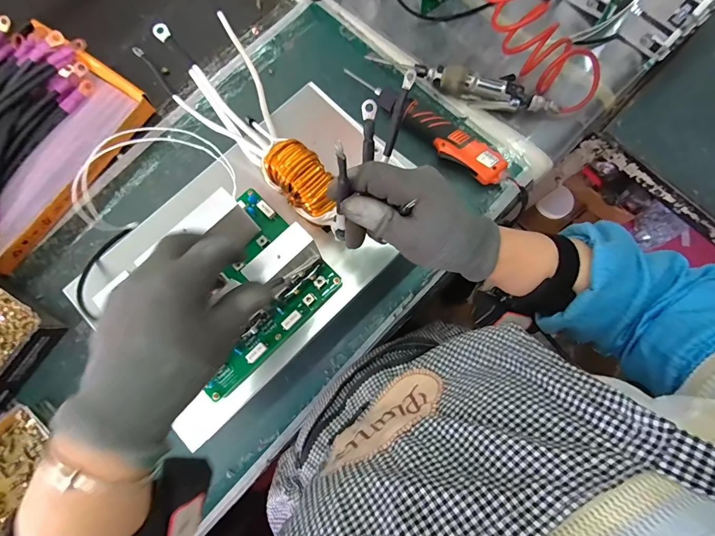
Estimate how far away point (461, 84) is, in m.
0.563
